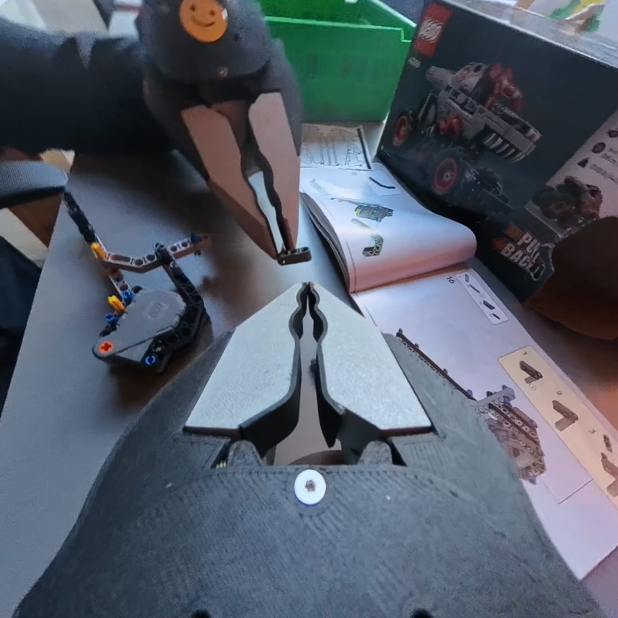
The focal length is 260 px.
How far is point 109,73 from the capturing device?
0.751ft

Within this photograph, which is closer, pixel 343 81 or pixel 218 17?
pixel 218 17

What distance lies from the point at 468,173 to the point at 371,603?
30.3cm

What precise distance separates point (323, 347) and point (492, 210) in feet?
0.777

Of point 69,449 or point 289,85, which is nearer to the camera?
point 69,449

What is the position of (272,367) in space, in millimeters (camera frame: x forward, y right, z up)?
(82, -11, -18)

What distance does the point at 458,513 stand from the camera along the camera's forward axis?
4.7 cm

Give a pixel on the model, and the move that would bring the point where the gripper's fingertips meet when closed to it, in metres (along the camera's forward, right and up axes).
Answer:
(147, 311), offset (0.003, -0.097, -0.015)

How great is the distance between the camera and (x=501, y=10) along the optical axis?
0.223 meters

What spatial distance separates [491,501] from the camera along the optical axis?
0.169ft

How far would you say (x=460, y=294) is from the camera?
0.226 metres

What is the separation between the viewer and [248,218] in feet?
0.558

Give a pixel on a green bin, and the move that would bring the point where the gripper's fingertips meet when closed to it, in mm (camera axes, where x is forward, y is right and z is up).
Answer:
(334,67), offset (177, 33, 293)

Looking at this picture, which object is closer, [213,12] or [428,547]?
[428,547]

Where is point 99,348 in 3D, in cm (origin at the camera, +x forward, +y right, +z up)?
(14.1, -11.4, -2.1)

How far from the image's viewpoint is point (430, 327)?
8.07 inches

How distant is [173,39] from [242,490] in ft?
0.737

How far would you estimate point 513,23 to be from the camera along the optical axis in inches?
7.53

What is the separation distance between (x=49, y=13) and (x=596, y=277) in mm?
4696
